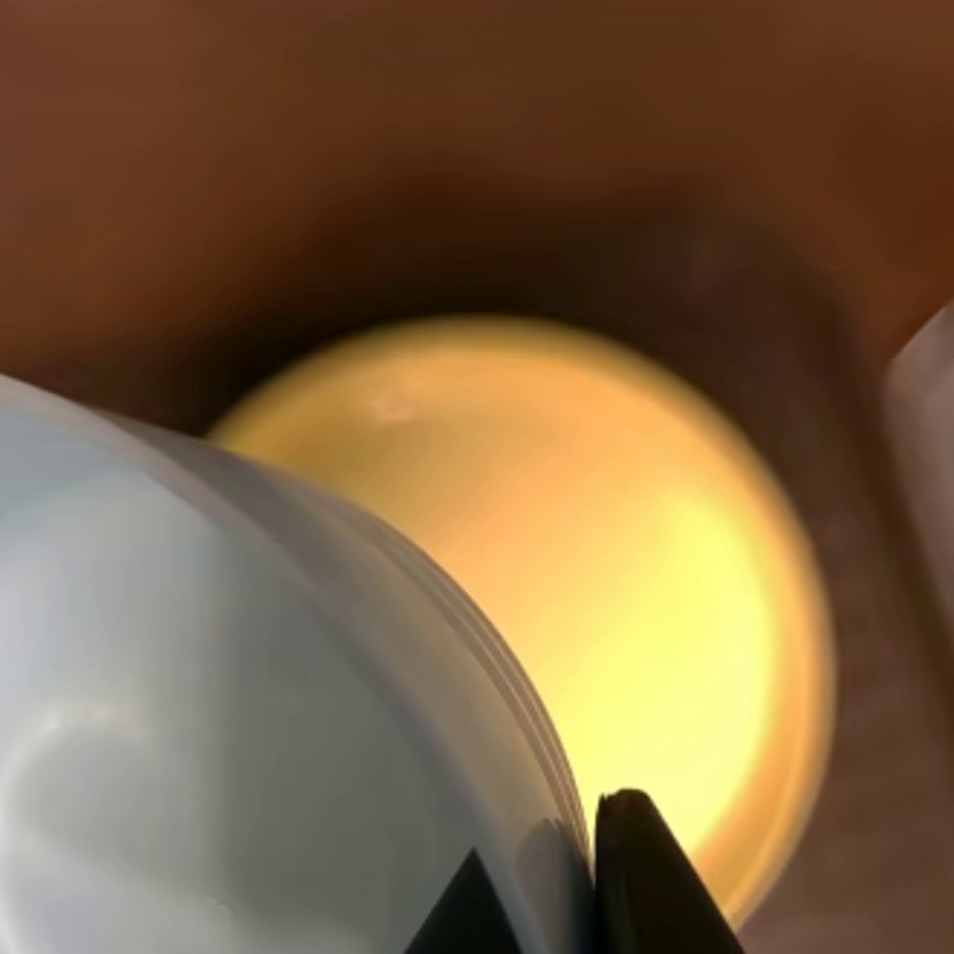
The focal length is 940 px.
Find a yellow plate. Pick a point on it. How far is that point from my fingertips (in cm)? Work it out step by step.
Where the fingertips would meet: at (555, 842), depth ≈ 9.5 cm
Yellow plate: at (530, 449), depth ≈ 28.0 cm
Forward = object depth - fingertip depth = 28.0 - 9.5 = 18.5 cm
Right of the fingertips ≈ -0.9 cm
Down from the fingertips ≈ -5.2 cm
Straight-line distance = √(forward² + right² + down²) = √(18.5² + (-0.9)² + (-5.2)²) = 19.2 cm
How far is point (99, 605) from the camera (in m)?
0.127
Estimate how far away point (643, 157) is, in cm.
31.3
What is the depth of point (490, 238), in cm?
30.3
